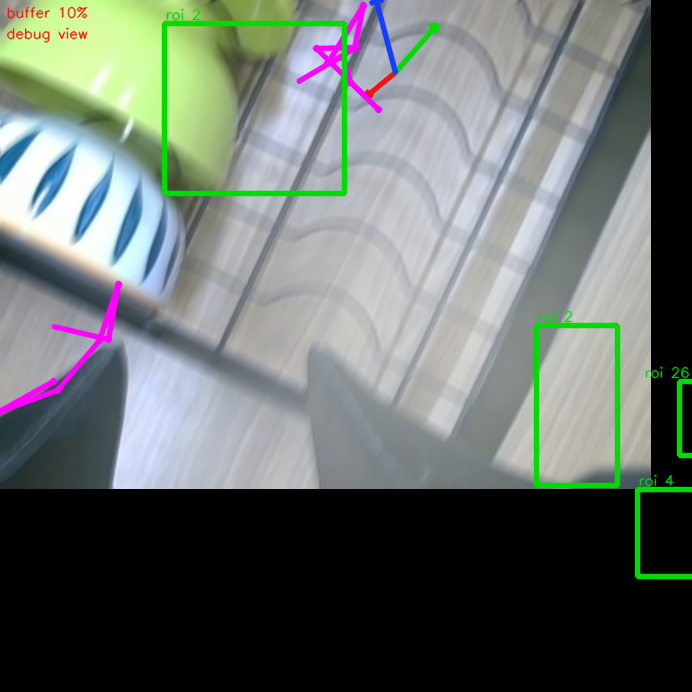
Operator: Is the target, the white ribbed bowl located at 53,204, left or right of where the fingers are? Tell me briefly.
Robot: Confirmed: left.
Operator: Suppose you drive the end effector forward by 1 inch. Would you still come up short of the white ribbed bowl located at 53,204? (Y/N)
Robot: Y
